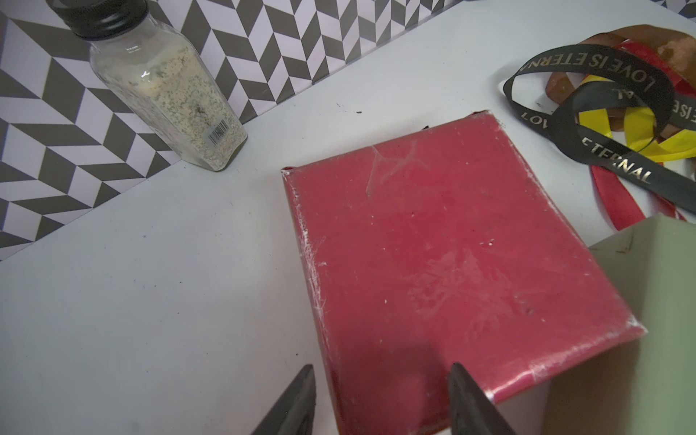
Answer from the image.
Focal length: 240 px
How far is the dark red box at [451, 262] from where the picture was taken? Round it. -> approx. 12cm
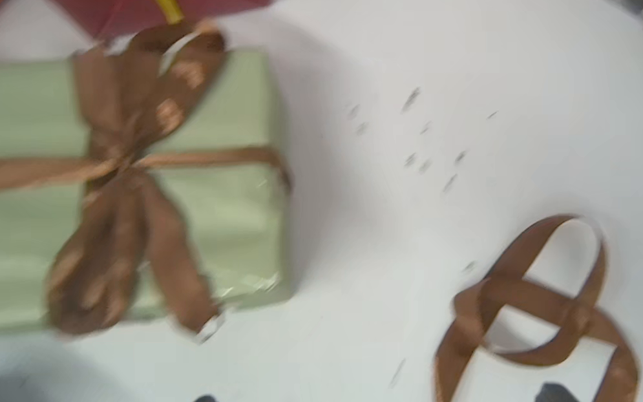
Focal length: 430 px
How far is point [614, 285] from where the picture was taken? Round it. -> approx. 30cm
